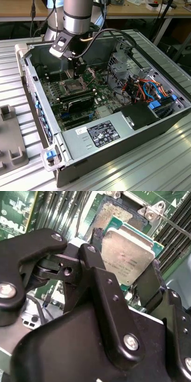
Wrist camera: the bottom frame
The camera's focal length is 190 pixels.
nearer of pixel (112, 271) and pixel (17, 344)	Pixel (17, 344)
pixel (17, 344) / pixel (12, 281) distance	0.022 metres
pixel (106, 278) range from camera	0.091 metres
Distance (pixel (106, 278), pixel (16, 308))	0.043 metres
